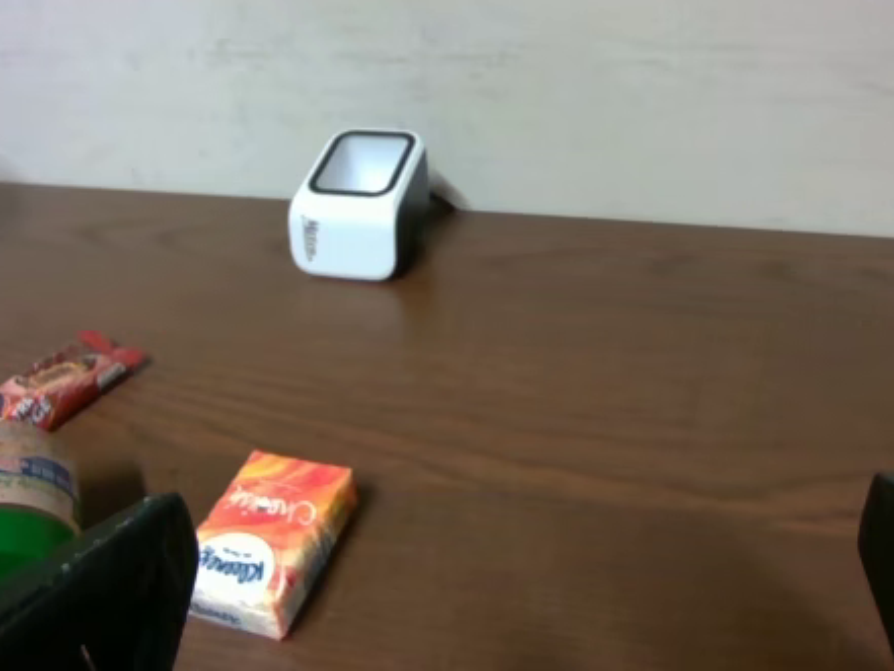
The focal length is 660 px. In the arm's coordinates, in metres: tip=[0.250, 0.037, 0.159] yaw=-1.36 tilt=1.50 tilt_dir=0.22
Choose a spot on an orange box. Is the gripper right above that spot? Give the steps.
Orange box: at (272, 526)
Where the gripper would land: below the image
Gap right in the image ≈ -0.107 m
Gap up in the image ≈ 0.128 m
Image right, in the arm's axes = (cos(yaw), sin(yaw)) = (cos(-1.36), sin(-1.36)) = (0.209, -0.978)
Image up, in the arm's axes = (-sin(yaw), cos(yaw)) = (0.978, 0.209)
Move = gap right × image right + gap up × image up = -0.107 × (0.209, -0.978) + 0.128 × (0.978, 0.209) = (0.103, 0.131) m
Target = tip + move = (0.250, 0.037) + (0.103, 0.131) = (0.353, 0.168) m
Distance to move = √(0.103² + 0.131²) = 0.167 m
Lined up (within 0.02 m)? 0.167 ≥ 0.02, so no
